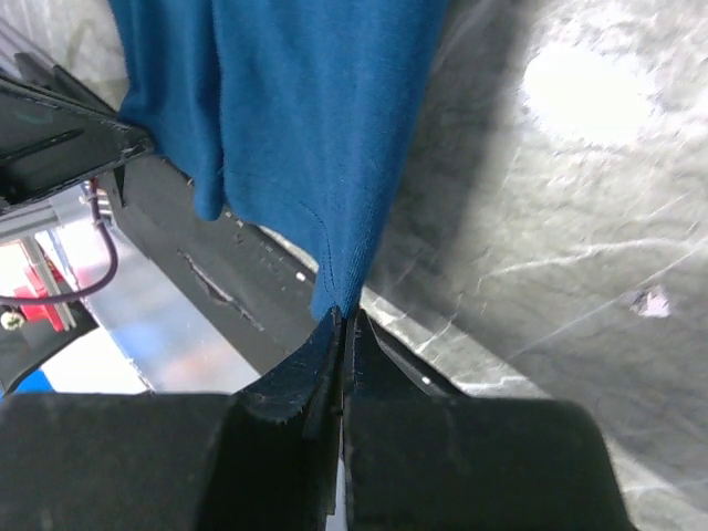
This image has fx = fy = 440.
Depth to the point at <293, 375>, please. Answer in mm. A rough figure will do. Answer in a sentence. Looking through the camera, the point at <293, 375> is about 88 millimetres away.
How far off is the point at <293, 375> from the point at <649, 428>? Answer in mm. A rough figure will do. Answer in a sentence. Taking depth into account, the point at <649, 428> and the point at <293, 375> are 99 millimetres apart.
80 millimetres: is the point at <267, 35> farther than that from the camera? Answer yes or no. yes
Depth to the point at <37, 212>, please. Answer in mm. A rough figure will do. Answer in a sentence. Along the camera's viewing axis, the point at <37, 212> is 660 millimetres out.
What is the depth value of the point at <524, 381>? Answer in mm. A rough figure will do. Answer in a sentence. The image puts the point at <524, 381> at a depth of 142 millimetres.
